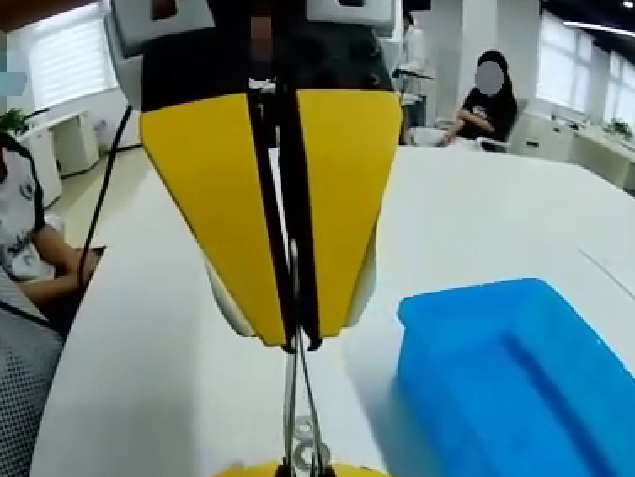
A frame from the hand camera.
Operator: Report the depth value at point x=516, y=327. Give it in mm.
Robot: 227 millimetres
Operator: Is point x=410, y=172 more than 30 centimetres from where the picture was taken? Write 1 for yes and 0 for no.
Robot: 1
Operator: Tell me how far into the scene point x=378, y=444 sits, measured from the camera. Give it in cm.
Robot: 16.4 centimetres
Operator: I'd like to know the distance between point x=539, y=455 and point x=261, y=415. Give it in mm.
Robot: 166 millimetres
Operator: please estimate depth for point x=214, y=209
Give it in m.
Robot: 0.058 metres
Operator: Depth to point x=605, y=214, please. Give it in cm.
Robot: 52.1 centimetres
